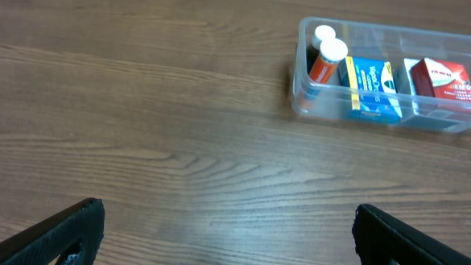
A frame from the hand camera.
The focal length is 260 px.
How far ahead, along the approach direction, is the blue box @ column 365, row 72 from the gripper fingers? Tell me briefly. 0.363 m.
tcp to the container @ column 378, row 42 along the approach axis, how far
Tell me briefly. It's 0.373 m.
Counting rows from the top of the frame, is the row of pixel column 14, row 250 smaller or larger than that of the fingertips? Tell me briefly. The row number is larger for pixel column 14, row 250.
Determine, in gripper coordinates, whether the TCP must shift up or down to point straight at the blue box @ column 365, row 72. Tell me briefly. It's down in the gripper's frame.
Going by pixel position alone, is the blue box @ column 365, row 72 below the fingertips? No.
